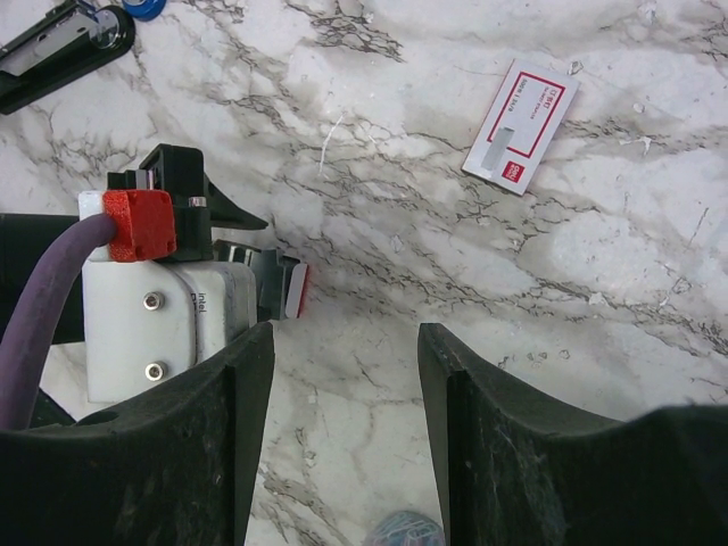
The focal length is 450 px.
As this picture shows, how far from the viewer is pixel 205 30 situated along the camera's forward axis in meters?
0.322

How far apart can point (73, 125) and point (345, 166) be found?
24.1 cm

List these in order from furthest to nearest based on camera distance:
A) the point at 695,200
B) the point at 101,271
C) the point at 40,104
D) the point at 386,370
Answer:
the point at 40,104
the point at 386,370
the point at 695,200
the point at 101,271

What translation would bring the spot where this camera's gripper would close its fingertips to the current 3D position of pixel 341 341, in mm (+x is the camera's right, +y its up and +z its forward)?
(-10, -27, 155)

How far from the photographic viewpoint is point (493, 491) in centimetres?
7.0

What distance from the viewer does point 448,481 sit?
103 millimetres

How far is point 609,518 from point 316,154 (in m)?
0.285

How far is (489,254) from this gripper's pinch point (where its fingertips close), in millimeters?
152

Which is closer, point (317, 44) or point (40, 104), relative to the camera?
point (317, 44)

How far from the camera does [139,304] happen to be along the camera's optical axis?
12.6cm

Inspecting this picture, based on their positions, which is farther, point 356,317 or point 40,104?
point 40,104

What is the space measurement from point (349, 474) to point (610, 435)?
0.294 metres

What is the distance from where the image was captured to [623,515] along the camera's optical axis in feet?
0.136

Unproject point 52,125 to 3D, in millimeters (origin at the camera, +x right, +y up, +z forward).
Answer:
(-261, 125, 369)

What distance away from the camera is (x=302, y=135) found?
0.305m

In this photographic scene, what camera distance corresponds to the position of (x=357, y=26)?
0.950 ft

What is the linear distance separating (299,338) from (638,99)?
0.827 feet

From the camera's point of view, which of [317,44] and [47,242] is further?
[317,44]

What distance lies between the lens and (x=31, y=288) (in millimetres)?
87

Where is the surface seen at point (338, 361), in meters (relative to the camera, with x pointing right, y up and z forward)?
(-0.019, -0.059, 0.305)

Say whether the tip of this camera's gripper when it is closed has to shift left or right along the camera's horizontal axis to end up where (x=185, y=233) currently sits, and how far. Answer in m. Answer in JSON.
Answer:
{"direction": "left", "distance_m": 0.046}

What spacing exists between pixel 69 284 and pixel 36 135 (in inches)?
14.81

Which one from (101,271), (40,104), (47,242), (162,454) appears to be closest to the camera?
(162,454)

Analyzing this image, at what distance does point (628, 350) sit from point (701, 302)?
4.5 centimetres

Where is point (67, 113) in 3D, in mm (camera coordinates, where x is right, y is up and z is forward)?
(-246, 133, 364)

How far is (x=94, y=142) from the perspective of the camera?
14.07 inches

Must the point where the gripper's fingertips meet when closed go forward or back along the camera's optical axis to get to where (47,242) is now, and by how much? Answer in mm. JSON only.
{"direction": "forward", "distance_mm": 24}
